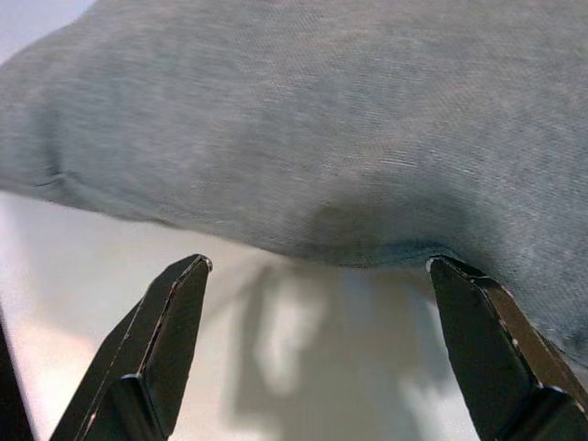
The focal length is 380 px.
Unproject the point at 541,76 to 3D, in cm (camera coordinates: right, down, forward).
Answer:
(6.8, -4.0, 10.4)

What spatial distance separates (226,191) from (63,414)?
85 mm

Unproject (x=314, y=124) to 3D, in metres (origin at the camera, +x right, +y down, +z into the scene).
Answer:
(0.006, -0.031, 0.121)

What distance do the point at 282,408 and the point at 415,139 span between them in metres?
0.124

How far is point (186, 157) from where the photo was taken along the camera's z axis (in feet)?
0.485

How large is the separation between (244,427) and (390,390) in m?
0.064

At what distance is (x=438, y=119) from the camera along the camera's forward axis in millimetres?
105

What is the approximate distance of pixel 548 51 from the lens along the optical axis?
0.345 feet

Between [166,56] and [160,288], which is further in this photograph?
[166,56]

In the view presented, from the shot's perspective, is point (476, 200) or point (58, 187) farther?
point (58, 187)

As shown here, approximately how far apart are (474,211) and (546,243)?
1.8cm

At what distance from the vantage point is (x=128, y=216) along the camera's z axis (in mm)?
169

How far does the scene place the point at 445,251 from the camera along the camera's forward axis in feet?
0.354

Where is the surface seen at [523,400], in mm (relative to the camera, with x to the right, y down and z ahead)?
(42, 33, 69)

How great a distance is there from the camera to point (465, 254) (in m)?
0.103

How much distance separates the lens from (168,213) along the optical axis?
0.141 m

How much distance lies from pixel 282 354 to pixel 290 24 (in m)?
0.136

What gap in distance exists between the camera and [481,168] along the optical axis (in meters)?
0.099

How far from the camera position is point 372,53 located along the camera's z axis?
116 mm

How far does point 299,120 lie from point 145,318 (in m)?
0.076
